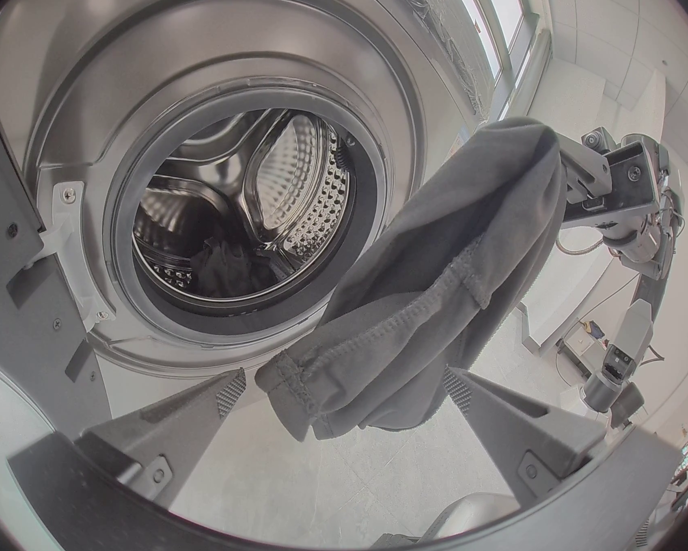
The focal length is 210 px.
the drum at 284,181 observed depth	48.8 cm
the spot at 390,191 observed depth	28.0 cm
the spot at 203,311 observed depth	26.7 cm
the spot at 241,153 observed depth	35.2 cm
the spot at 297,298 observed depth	36.1 cm
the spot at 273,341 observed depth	33.4 cm
